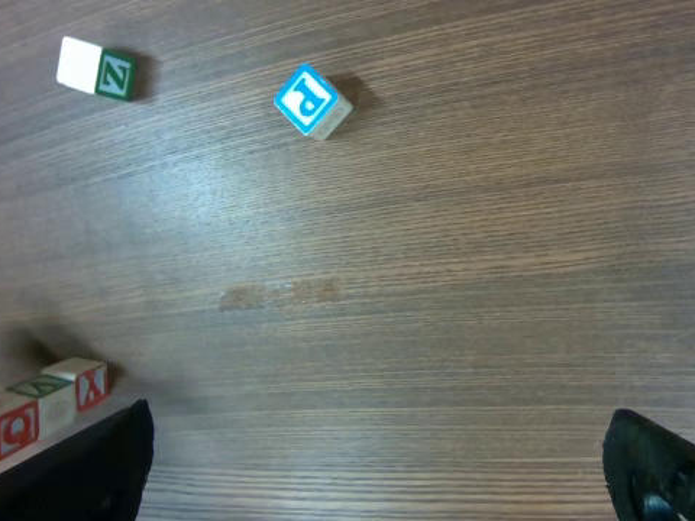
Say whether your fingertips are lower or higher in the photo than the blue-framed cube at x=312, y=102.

The fingertips are lower in the photo.

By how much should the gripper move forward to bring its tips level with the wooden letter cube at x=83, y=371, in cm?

That'd be 20.3 cm.

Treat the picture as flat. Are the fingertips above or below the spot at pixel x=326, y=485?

In the picture, the fingertips are above the spot at pixel x=326, y=485.

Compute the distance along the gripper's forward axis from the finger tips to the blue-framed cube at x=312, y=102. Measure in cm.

20.7 cm more.

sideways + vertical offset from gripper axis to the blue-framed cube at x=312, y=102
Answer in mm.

The alignment correction needed for the blue-framed cube at x=312, y=102 in the gripper's frame is 40 mm to the left and 42 mm up.

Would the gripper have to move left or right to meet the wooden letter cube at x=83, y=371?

That's left.

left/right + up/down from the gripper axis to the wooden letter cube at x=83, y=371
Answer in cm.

You'd move 21.8 cm to the left and 14.5 cm down.

